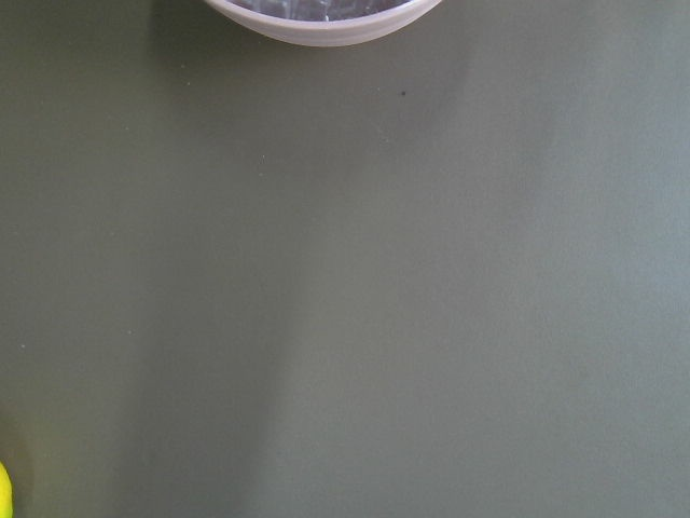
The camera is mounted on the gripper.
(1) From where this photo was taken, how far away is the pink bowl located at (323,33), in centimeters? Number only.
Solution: 25.5
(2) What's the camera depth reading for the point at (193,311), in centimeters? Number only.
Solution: 32.3
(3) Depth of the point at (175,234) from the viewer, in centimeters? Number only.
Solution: 32.2
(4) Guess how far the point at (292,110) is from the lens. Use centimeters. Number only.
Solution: 31.8
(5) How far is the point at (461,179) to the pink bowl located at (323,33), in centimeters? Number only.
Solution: 12.3
